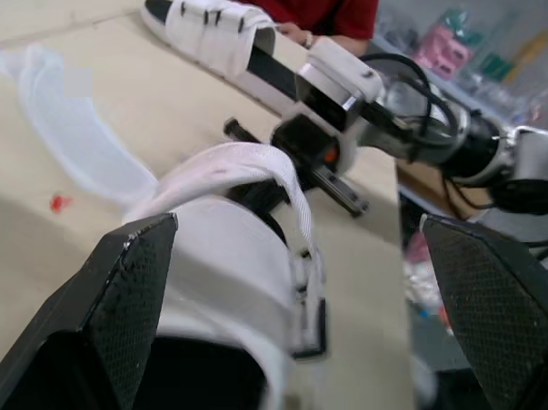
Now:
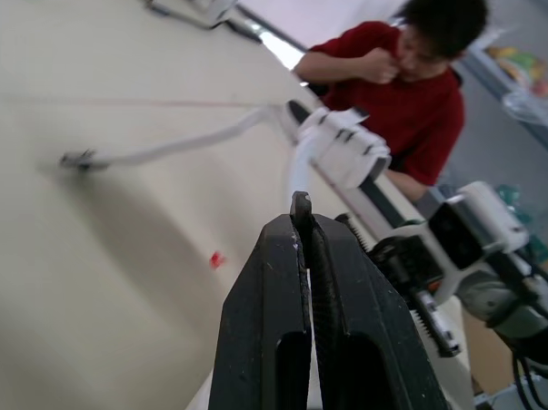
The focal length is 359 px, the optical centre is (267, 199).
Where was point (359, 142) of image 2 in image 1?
[230, 20]
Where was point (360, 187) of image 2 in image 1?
[249, 69]
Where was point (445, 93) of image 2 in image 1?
out of view
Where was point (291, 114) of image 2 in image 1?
[152, 15]
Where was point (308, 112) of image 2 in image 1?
[172, 5]
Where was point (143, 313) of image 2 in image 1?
out of view
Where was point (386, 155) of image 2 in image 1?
[268, 24]
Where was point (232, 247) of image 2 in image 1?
[76, 185]
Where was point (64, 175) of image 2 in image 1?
out of view
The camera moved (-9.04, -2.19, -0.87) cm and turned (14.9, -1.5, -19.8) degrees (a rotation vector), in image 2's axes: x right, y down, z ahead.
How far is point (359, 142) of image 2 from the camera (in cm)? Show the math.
In image 1: (230, 20)
Lens distortion: small
Without the rotation = (230, 20) rotated by (-14.9, 1.5, 19.8) degrees = (284, 124)
Shift in x = 284 - 359 = -75 px
Pixels from centre = 284 - 267 = 17 px
Depth = (focal length * move right - pixels from centre * move ahead) / shift = (359 * (-9.04) - 17 * (-0.87)) / (-75) = (-3245.36 - (-14.79)) / (-75) = -3230.57 / (-75) = 43.1 cm
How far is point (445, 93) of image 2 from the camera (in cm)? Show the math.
In image 1: out of view, so can't triangulate
Depth by eye: about 97.8 cm
